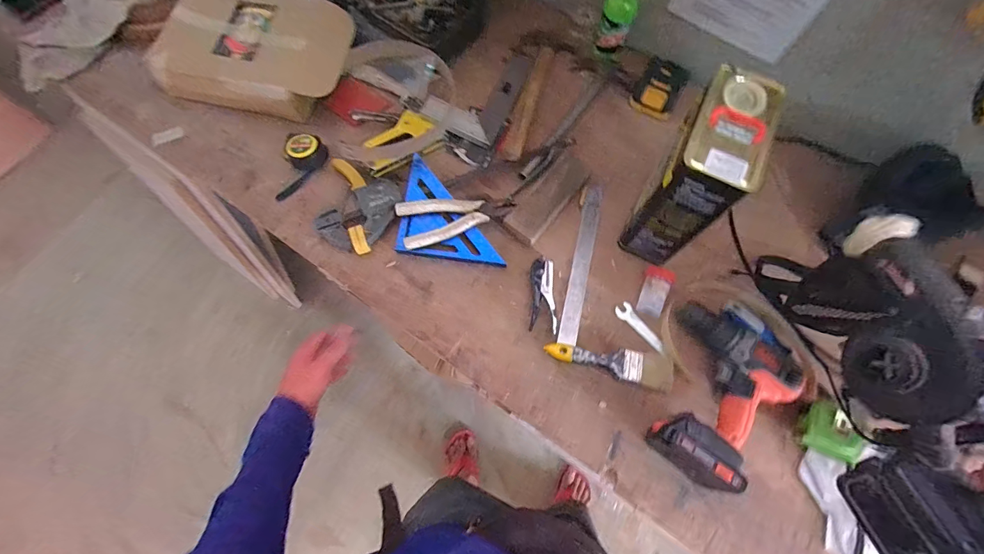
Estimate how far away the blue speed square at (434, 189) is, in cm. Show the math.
Opposite edges: (414, 154), (505, 267)
Actual size across the view ~ 23.9 cm
Size in the image = sqrt((505 - 414)**2 + (267 - 154)**2) = 145 px
Focal length ~ 410 px
Distance from the camera = focal length * actual size / size in the image = 410 * 23.9 / 145 = 67.6 cm
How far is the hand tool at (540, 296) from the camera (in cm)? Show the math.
Opposite edges: (553, 262), (552, 333)
Actual size across the view ~ 11.4 cm
Size in the image = sqrt((553 - 552)**2 + (333 - 262)**2) = 71 px
Distance from the camera = focal length * actual size / size in the image = 410 * 11.4 / 71 = 65.8 cm
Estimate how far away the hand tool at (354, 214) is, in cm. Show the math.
Opposite edges: (383, 178), (356, 254)
Actual size across the view ~ 13.5 cm
Size in the image = sqrt((383 - 356)**2 + (254 - 178)**2) = 81 px
Distance from the camera = focal length * actual size / size in the image = 410 * 13.5 / 81 = 68.3 cm
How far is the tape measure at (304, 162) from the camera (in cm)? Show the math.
Opposite edges: (294, 133), (283, 201)
Actual size across the view ~ 11.8 cm
Size in the image = sqrt((294 - 283)**2 + (201 - 133)**2) = 69 px
Distance from the camera = focal length * actual size / size in the image = 410 * 11.8 / 69 = 70.1 cm
